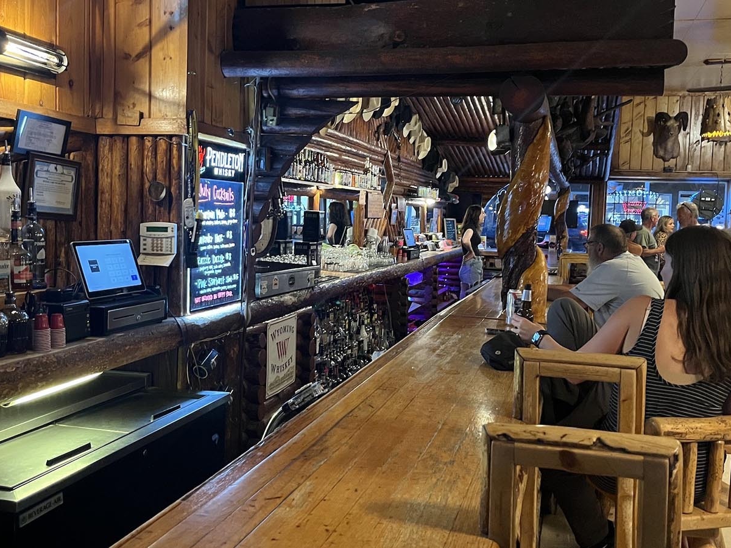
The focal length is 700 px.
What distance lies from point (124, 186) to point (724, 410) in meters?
2.89

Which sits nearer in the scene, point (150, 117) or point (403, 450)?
point (403, 450)

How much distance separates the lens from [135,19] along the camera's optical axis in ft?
11.5

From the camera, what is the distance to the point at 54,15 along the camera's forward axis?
323 centimetres

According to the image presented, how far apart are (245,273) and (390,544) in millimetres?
2909

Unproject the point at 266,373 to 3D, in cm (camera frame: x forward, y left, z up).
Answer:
(451, 63, -64)

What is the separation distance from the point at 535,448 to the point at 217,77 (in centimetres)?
309

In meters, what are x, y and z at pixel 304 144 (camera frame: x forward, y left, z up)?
(4.34, 0.37, 0.80)

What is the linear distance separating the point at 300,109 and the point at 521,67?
1.34 m

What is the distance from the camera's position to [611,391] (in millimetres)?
2267

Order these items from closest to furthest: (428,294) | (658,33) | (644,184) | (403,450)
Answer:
1. (403,450)
2. (658,33)
3. (428,294)
4. (644,184)

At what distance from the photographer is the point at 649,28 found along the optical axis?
10.7 ft

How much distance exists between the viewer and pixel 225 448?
13.8 ft

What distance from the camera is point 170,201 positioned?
11.8 feet

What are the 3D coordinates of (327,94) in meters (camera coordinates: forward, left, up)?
(3.95, 0.21, 1.01)

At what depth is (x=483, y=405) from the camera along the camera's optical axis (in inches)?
104

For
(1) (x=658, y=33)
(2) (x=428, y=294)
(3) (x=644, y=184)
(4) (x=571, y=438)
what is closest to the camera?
(4) (x=571, y=438)

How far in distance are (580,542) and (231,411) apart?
231cm

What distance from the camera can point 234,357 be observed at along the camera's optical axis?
4.26m

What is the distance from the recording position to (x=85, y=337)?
9.55 feet

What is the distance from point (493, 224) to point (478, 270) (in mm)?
2018

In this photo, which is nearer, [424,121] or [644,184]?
[424,121]

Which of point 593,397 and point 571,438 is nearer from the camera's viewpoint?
point 571,438
